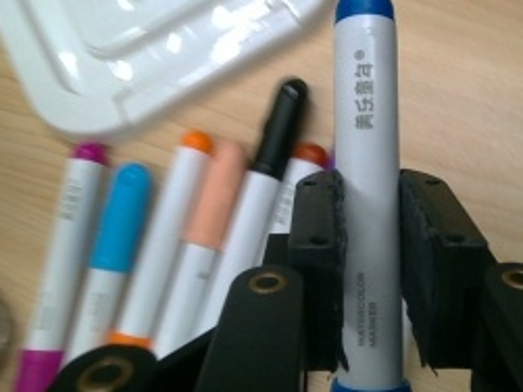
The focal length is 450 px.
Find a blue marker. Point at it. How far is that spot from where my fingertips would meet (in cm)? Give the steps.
Where the fingertips would meet: at (366, 201), depth ≈ 11.2 cm
Blue marker: at (123, 215), depth ≈ 19.4 cm
Ahead = object depth − fingertip depth = 19.4 − 11.2 = 8.2 cm
Right of the fingertips ≈ -9.8 cm
Down from the fingertips ≈ 1.1 cm
Straight-line distance = √(ahead² + right² + down²) = √(8.2² + (-9.8)² + 1.1²) = 12.8 cm
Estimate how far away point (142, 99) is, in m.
0.213
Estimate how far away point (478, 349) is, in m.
0.074
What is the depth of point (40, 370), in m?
0.181
